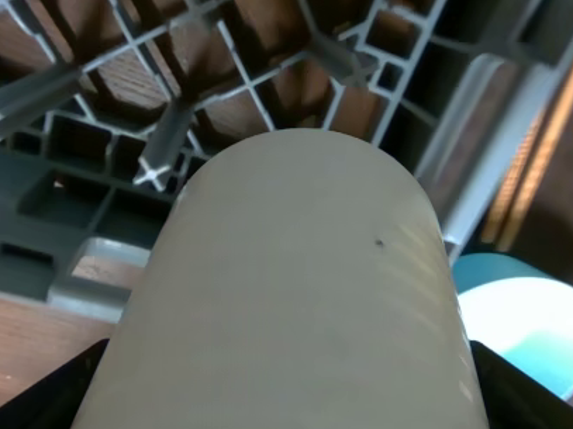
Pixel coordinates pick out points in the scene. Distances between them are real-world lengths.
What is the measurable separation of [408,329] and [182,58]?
0.188m

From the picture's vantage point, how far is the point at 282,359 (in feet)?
0.204

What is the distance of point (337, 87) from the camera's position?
223 mm

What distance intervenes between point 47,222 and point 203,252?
13.8 centimetres

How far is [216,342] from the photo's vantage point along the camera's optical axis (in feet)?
0.214

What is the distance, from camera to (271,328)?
66 mm

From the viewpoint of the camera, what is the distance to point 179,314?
7.2 cm

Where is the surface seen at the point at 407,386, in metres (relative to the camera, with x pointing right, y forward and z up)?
(0.017, 0.064, -0.024)

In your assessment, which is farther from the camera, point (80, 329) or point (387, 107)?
point (80, 329)

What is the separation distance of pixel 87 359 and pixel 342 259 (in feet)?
0.161

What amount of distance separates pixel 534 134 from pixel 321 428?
0.244m

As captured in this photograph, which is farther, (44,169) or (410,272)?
(44,169)

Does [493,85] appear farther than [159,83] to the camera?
No

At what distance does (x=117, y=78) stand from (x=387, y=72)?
13.3cm

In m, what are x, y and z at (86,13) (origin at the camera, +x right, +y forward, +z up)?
(-0.092, 0.207, 0.093)

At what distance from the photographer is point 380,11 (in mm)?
212

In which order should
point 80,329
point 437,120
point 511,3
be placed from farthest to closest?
point 80,329
point 437,120
point 511,3

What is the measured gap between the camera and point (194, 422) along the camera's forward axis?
57mm

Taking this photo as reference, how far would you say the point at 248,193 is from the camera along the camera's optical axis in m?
0.090

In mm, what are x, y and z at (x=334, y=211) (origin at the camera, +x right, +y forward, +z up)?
(9, 86, 1)

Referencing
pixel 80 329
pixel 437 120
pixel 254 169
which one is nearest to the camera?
pixel 254 169

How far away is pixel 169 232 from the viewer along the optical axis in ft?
0.314
